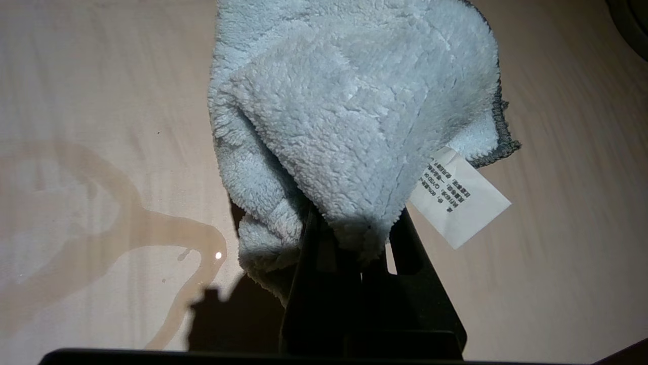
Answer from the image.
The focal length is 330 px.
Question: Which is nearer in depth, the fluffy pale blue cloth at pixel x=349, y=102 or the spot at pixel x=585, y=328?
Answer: the fluffy pale blue cloth at pixel x=349, y=102

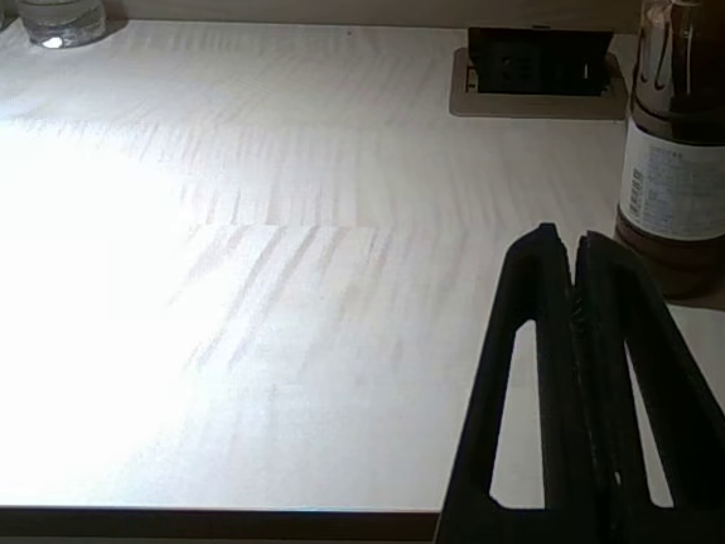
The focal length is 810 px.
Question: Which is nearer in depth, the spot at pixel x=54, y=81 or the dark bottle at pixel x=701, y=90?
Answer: the dark bottle at pixel x=701, y=90

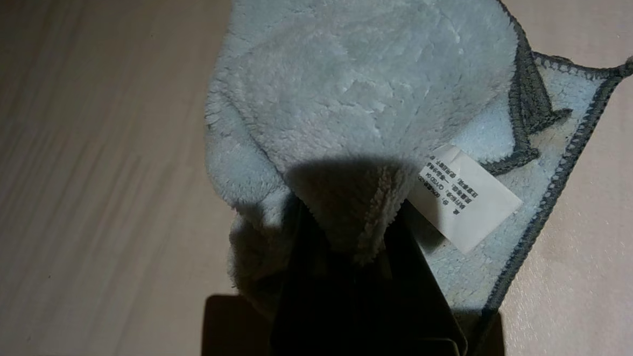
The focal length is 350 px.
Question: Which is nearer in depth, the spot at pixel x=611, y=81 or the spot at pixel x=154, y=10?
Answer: the spot at pixel x=611, y=81

